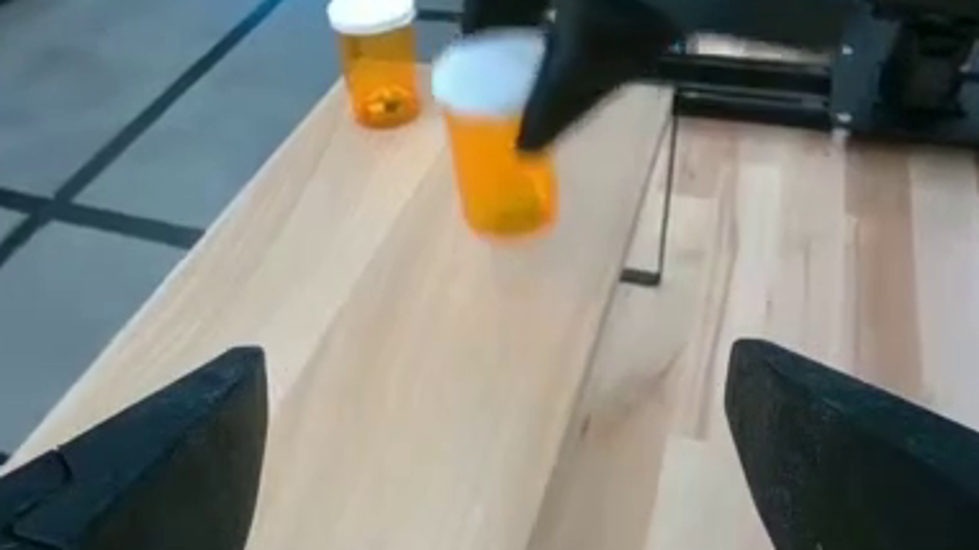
How far ahead, along the approach direction, is the white cap at pixel (373, 8) from the gripper fingers? A rough figure will do. Tell me briefly.
=> Approx. 35 centimetres.
Is the white cap at pixel (373, 8) on the gripper's right or left side? Tell me briefly.
=> Left for the white cap at pixel (373, 8).
In the gripper frame, where vertically is the white cap at pixel (373, 8) compared with the gripper's line of pointing? A rough figure will do. Tell me briefly.
=> It's 2 centimetres up.
